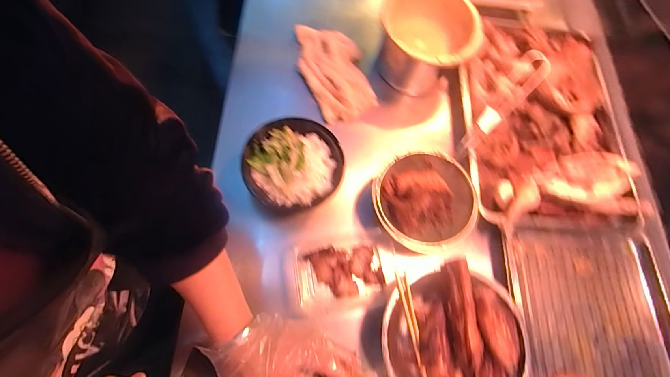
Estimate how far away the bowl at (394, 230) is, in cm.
55.3
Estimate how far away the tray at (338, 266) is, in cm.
53.0
